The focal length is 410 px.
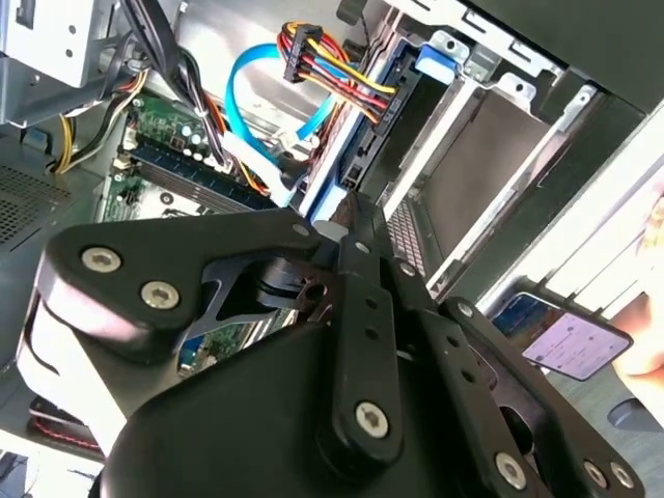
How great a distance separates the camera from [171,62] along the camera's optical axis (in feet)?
0.742

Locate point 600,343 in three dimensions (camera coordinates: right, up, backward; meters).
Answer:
(0.294, -0.106, -0.444)

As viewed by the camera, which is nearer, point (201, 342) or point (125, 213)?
point (125, 213)

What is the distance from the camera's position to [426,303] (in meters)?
0.113

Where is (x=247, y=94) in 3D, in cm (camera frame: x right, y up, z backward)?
(-6.8, 12.4, -33.5)

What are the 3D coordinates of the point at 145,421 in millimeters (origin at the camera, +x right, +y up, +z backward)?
(-25, -24, -56)

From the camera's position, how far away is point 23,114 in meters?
0.203

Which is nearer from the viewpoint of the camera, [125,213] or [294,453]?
[294,453]

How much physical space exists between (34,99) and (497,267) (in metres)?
0.251

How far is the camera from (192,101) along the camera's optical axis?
270 mm

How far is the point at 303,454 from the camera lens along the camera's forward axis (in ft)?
0.201

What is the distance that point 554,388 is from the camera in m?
0.101

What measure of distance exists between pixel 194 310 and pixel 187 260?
1.3 centimetres

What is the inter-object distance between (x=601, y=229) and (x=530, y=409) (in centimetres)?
35.9

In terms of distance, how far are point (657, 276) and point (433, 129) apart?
30.6cm

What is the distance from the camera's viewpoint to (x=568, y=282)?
417 mm

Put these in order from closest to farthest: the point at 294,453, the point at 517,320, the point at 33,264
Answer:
the point at 294,453
the point at 33,264
the point at 517,320

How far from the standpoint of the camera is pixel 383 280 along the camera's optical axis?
0.405 ft

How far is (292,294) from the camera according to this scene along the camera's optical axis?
11.2 cm

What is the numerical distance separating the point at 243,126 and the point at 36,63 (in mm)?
100

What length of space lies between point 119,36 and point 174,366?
25.3cm

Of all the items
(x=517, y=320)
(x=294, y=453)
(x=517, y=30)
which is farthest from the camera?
(x=517, y=320)

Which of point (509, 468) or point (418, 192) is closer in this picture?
point (509, 468)
